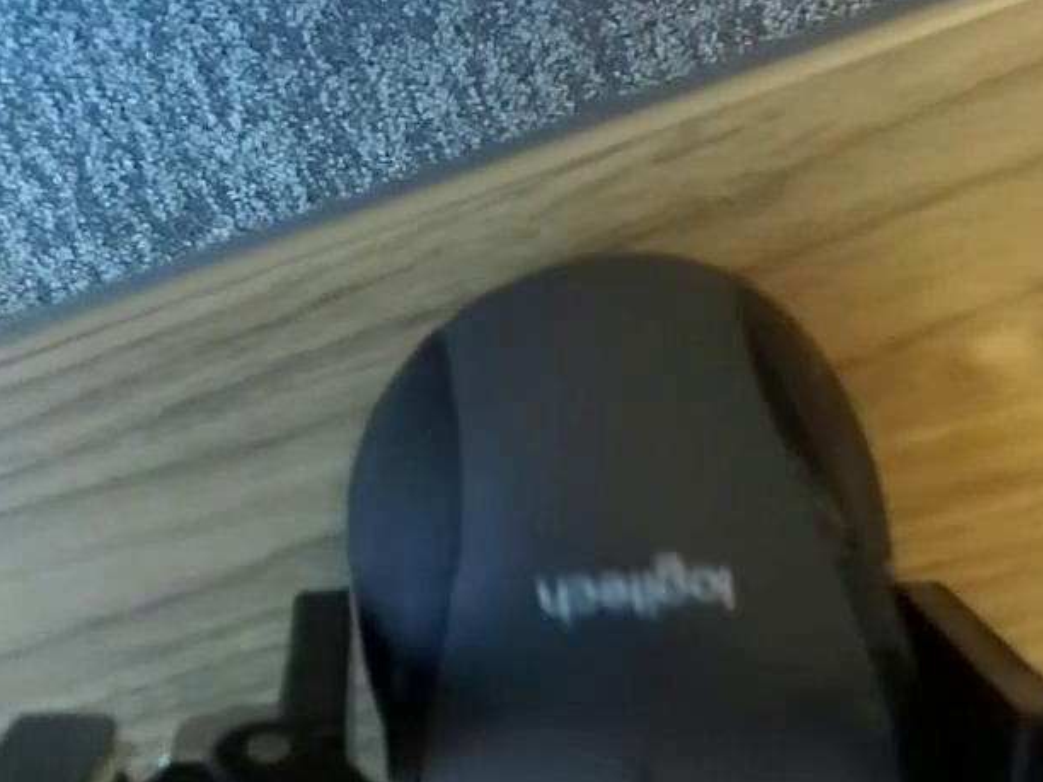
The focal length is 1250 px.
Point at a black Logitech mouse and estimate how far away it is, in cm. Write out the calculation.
Pixel: (634, 638)
Endpoints: (364, 649), (889, 563)
Span in the image = √((889 - 364)² + (649 - 563)²) = 532 px
Real span ≈ 6.0 cm
Distance = focal length × real span / span in the image = 1250 × 6.0 / 532 = 14.1 cm
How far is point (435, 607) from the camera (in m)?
0.139
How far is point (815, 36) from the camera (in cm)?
15.7
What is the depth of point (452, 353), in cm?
15.4
